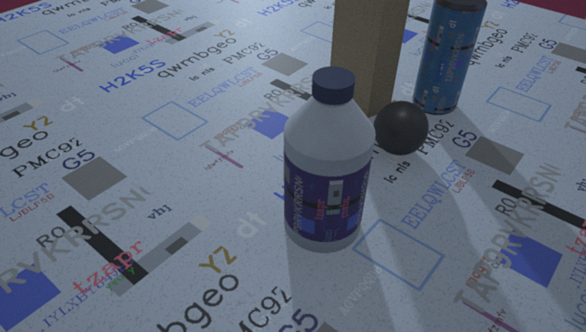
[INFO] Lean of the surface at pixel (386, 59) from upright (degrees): 0
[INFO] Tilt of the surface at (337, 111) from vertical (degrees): 36
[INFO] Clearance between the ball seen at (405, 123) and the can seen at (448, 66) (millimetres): 50
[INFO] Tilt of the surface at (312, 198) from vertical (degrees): 0
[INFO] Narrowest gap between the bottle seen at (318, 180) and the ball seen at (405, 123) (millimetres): 72
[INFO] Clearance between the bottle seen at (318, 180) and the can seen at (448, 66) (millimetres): 179
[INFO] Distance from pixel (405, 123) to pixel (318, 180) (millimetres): 155
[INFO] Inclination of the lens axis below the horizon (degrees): 42
